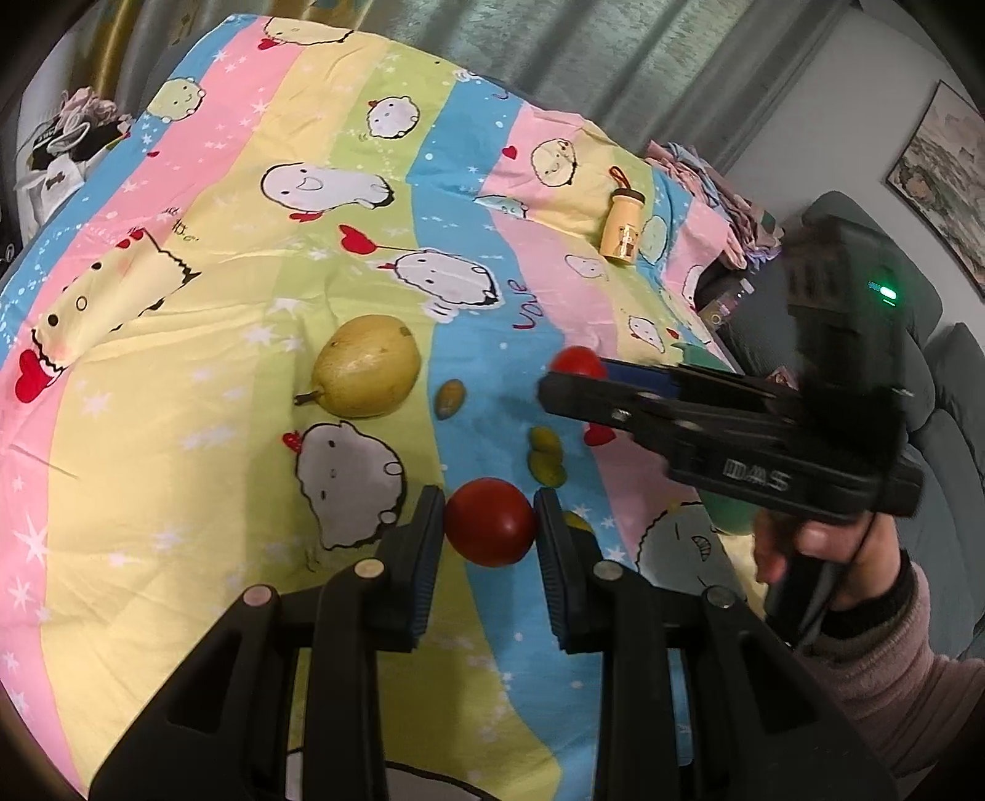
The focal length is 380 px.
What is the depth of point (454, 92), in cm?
43.3
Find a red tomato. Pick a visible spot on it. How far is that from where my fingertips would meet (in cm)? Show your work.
Where the fingertips would meet: at (493, 501), depth ≈ 13.1 cm
Red tomato: at (490, 524), depth ≈ 10.6 cm
Forward = object depth - fingertip depth = 10.6 - 13.1 = -2.5 cm
Right of the fingertips ≈ -0.1 cm
Down from the fingertips ≈ 0.0 cm
Distance = sqrt(forward^2 + right^2 + down^2) = sqrt((-2.5)^2 + (-0.1)^2 + 0.0^2) = 2.5 cm
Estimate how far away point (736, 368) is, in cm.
76.7
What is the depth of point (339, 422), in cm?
20.0
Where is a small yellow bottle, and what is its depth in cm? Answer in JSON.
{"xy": [623, 223], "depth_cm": 59.0}
